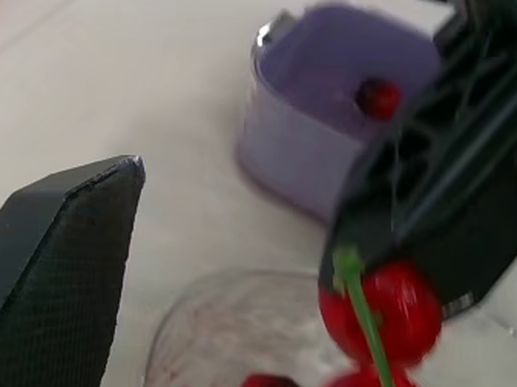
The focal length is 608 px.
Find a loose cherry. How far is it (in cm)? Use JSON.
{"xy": [378, 97], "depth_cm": 41.9}
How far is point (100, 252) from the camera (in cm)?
8.0
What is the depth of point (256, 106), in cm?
32.4
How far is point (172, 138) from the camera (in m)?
0.375
